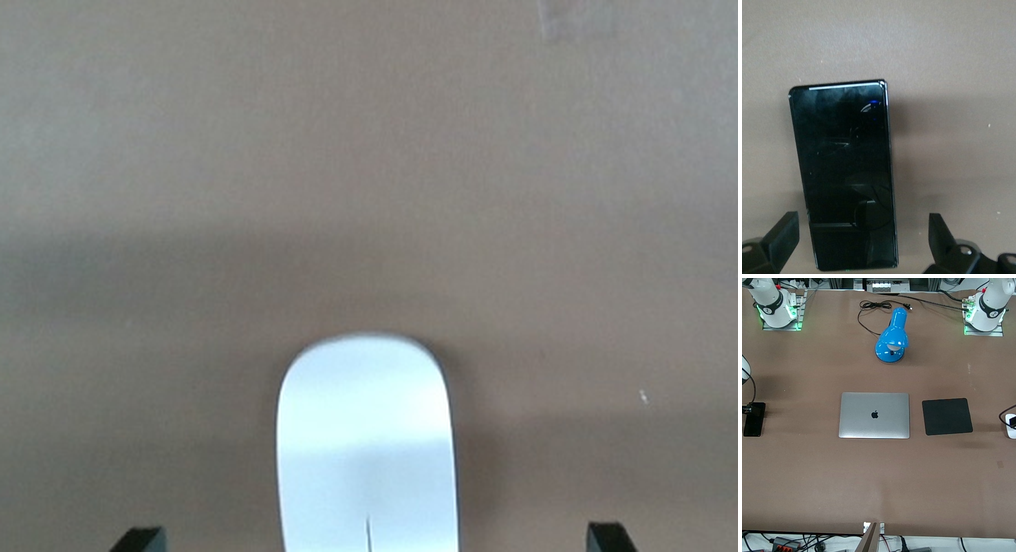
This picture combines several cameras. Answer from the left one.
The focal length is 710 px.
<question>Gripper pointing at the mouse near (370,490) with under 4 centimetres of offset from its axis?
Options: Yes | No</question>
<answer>Yes</answer>
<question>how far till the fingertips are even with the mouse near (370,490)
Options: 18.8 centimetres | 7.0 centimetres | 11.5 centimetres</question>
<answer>7.0 centimetres</answer>
